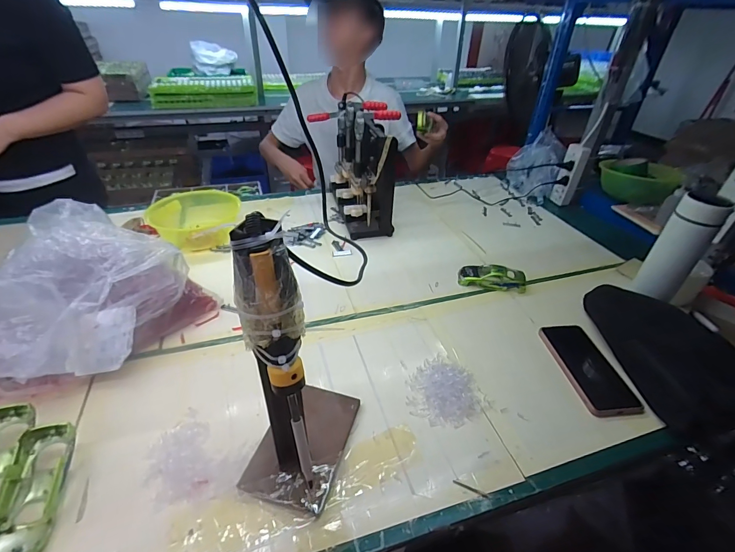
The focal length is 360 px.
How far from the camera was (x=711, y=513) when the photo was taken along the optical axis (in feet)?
2.758

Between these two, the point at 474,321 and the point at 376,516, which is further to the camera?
the point at 474,321

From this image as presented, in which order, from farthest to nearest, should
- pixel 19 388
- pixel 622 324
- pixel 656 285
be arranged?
1. pixel 656 285
2. pixel 622 324
3. pixel 19 388

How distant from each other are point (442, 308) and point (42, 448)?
0.585 metres

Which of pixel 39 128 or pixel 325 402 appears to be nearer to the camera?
pixel 325 402

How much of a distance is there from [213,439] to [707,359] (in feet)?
2.536

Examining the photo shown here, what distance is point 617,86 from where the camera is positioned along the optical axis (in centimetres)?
78.7

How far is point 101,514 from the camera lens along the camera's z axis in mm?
391

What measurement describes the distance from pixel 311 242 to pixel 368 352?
13.25 inches

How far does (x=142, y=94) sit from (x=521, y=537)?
247.5 cm

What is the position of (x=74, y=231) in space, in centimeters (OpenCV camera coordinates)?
(-35.3, -5.4, 43.4)

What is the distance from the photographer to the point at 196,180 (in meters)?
2.221

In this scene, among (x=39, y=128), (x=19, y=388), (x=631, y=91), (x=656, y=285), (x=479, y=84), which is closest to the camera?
(x=19, y=388)

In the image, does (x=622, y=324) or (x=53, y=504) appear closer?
(x=53, y=504)

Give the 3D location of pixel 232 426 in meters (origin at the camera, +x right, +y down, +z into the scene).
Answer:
(-0.175, 0.196, 0.469)

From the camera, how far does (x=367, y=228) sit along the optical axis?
2.768 ft

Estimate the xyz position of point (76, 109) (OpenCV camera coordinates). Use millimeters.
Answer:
(-734, -420, 911)

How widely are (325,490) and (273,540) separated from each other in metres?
0.069

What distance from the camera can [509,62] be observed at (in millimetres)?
1317

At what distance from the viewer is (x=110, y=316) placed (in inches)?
20.66

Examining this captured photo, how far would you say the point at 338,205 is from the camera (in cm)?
94.6

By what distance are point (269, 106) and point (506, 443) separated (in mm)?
2232

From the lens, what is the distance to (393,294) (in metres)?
0.681
